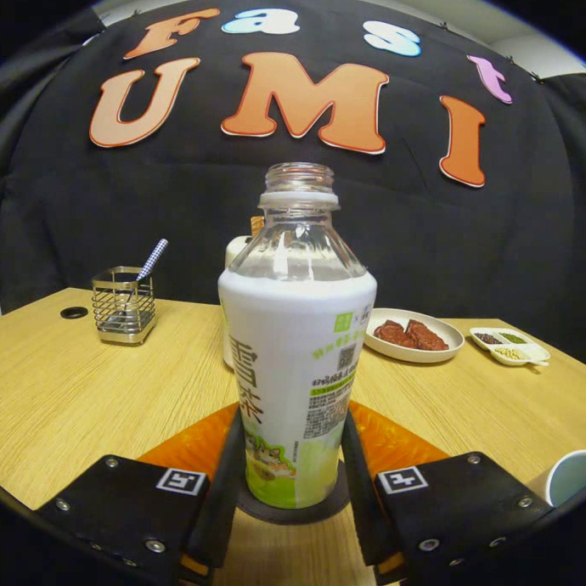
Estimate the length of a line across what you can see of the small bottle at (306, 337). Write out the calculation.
Physical size ≈ 4.8 cm
Endpoints: (227, 320), (361, 349)
Size in pixels = √((361 − 227)² + (349 − 320)²) = 137 px
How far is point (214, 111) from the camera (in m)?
0.452
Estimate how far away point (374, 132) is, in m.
0.498
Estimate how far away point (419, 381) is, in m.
0.308
